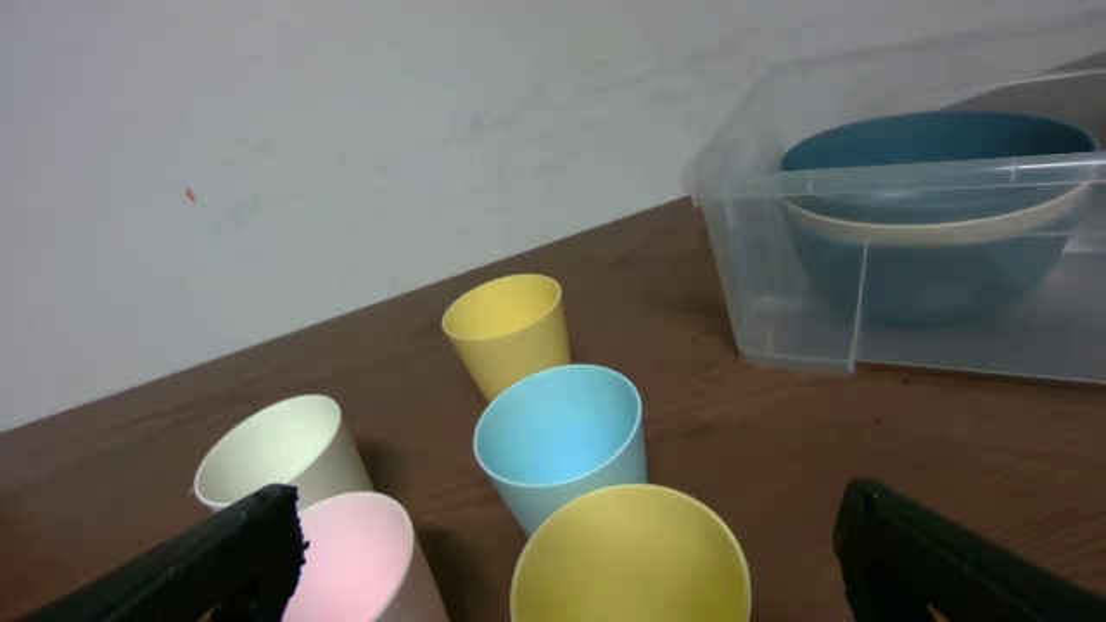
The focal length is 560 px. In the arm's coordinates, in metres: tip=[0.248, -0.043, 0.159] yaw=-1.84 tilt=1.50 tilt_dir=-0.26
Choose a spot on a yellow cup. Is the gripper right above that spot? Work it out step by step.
Yellow cup: at (631, 558)
Spot straight below the gripper: below the image
Error right in the image ≈ 0.003 m
Error up in the image ≈ 0.080 m
Image right, in the arm's axes = (cos(yaw), sin(yaw)) = (cos(-1.84), sin(-1.84)) = (-0.266, -0.964)
Image up, in the arm's axes = (-sin(yaw), cos(yaw)) = (0.964, -0.266)
Move = error right · image right + error up · image up = 0.003 · (-0.266, -0.964) + 0.080 · (0.964, -0.266) = (0.076, -0.024) m
Goal = tip + move = (0.248, -0.043) + (0.076, -0.024) = (0.324, -0.067) m
Distance to move = √(0.076² + (-0.024)²) = 0.080 m
Lined up (within 0.02 m)? 0.080 ≥ 0.02, so no
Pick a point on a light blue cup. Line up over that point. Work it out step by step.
Light blue cup: at (559, 441)
Spot straight below the gripper: below the image
Error right in the image ≈ -0.030 m
Error up in the image ≈ 0.167 m
Image right, in the arm's axes = (cos(yaw), sin(yaw)) = (cos(-1.84), sin(-1.84)) = (-0.266, -0.964)
Image up, in the arm's axes = (-sin(yaw), cos(yaw)) = (0.964, -0.266)
Move = error right · image right + error up · image up = -0.030 · (-0.266, -0.964) + 0.167 · (0.964, -0.266) = (0.169, -0.016) m
Goal = tip + move = (0.248, -0.043) + (0.169, -0.016) = (0.417, -0.059) m
Distance to move = √(0.169² + (-0.016)²) = 0.170 m
Already lined up (within 0.02 m)? 0.170 ≥ 0.02, so no
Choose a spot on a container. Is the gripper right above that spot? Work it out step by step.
Container: at (920, 260)
Spot straight below the gripper: below the image
Error right in the image ≈ 0.176 m
Error up in the image ≈ 0.201 m
Image right, in the arm's axes = (cos(yaw), sin(yaw)) = (cos(-1.84), sin(-1.84)) = (-0.266, -0.964)
Image up, in the arm's axes = (-sin(yaw), cos(yaw)) = (0.964, -0.266)
Move = error right · image right + error up · image up = 0.176 · (-0.266, -0.964) + 0.201 · (0.964, -0.266) = (0.147, -0.223) m
Goal = tip + move = (0.248, -0.043) + (0.147, -0.223) = (0.395, -0.266) m
Distance to move = √(0.147² + (-0.223)²) = 0.267 m
Lined up (within 0.02 m)? 0.267 ≥ 0.02, so no
